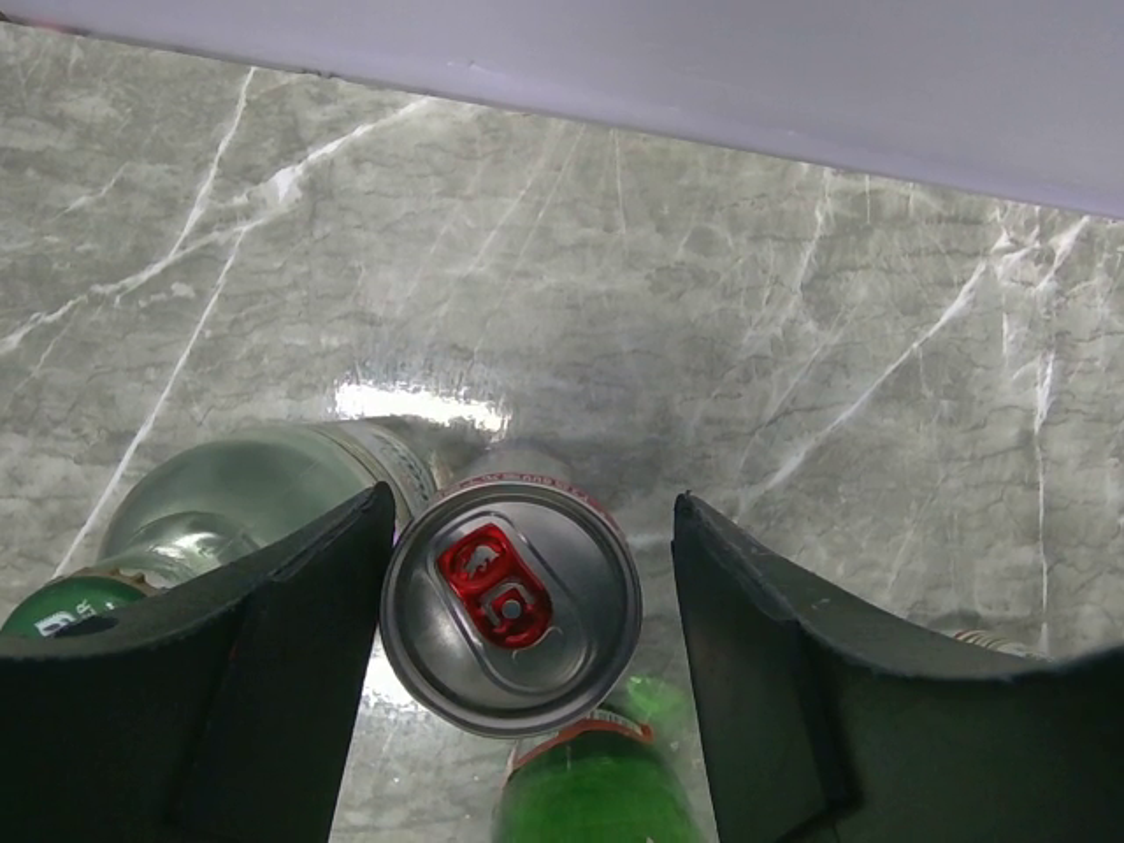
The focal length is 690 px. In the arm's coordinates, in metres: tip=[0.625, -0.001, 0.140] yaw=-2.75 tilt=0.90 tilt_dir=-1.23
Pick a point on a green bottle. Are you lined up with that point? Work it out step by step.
Green bottle: pixel (599, 791)
Going straight down, the gripper lands at: (532, 507)
Offset right in the picture ~ 0.023 m
Offset up in the picture ~ -0.092 m
Picture right, in the arm's axes = (cos(yaw), sin(yaw)) = (cos(-2.75), sin(-2.75)) = (-0.924, -0.382)
Picture up, in the arm's axes = (-sin(yaw), cos(yaw)) = (0.382, -0.924)
Move = offset right * picture right + offset up * picture up = 0.023 * (-0.924, -0.382) + (-0.092) * (0.382, -0.924) = (-0.056, 0.076) m
Goal = tip + move = (0.625, -0.001) + (-0.056, 0.076) = (0.569, 0.075) m
Length of the move = sqrt((-0.056)**2 + 0.076**2) = 0.094 m
Lined up (within 0.02 m)? 0.094 >= 0.02, so no
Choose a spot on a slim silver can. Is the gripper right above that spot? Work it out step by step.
Slim silver can: pixel (510, 606)
Going straight down, the gripper lands at: (532, 507)
Offset right in the picture ~ -0.004 m
Offset up in the picture ~ -0.018 m
Picture right, in the arm's axes = (cos(yaw), sin(yaw)) = (cos(-2.75), sin(-2.75)) = (-0.924, -0.382)
Picture up, in the arm's axes = (-sin(yaw), cos(yaw)) = (0.382, -0.924)
Move = offset right * picture right + offset up * picture up = -0.004 * (-0.924, -0.382) + (-0.018) * (0.382, -0.924) = (-0.003, 0.018) m
Goal = tip + move = (0.625, -0.001) + (-0.003, 0.018) = (0.622, 0.017) m
Length of the move = sqrt((-0.003)**2 + 0.018**2) = 0.018 m
Lined up (within 0.02 m)? 0.018 < 0.02, so yes
